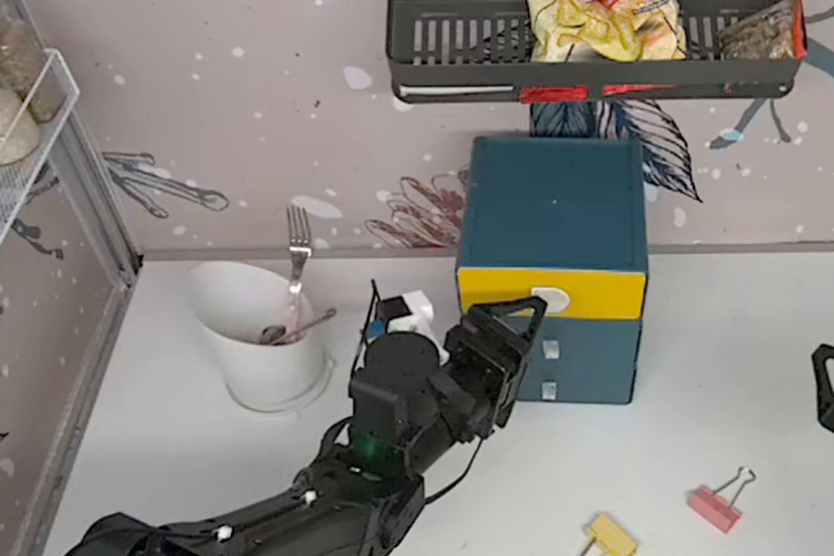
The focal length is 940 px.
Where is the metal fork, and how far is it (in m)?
(300, 219), 1.034 m
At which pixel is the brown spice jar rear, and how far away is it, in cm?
(16, 55), 86.1 cm
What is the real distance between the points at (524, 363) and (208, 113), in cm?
57.9
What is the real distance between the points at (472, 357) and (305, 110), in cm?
49.8
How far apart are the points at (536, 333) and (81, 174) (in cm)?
66.8
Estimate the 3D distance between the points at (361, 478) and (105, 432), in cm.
49.7
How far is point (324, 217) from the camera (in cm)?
123.8
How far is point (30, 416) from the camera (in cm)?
112.6
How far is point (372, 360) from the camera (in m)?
0.703
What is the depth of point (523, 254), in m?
0.927
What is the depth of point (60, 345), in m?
1.197
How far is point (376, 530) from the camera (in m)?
0.675
